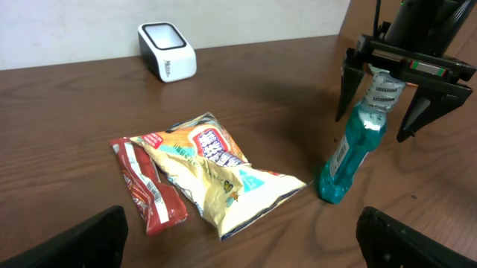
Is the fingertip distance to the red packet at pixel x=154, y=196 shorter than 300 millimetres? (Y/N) Y
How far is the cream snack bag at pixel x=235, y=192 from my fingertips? 15.0 centimetres
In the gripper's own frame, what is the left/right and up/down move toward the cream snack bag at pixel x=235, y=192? left 0.4 centimetres / down 8.7 centimetres
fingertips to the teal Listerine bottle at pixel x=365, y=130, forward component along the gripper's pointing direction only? 15.9 centimetres
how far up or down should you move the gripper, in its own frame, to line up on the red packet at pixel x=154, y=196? down 10.5 centimetres
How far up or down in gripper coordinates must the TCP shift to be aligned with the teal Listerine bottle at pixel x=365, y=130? down 3.6 centimetres
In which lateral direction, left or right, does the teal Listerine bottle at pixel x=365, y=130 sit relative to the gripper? right
